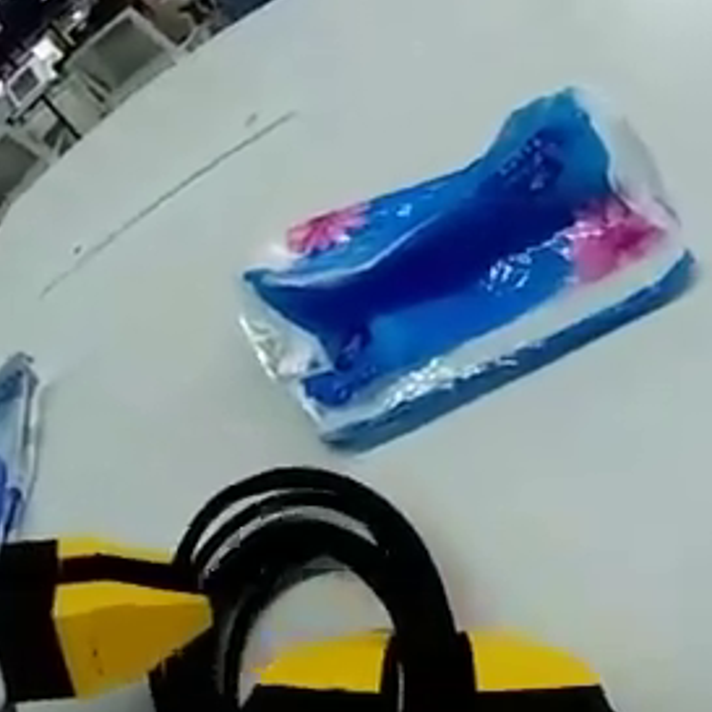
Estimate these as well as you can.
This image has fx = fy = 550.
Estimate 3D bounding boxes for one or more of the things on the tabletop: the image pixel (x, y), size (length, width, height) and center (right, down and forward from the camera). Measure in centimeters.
- blue plastic package: [382, 316], [14.3, 10.3, 3.8], [2.9, -4.1, 17.9] cm

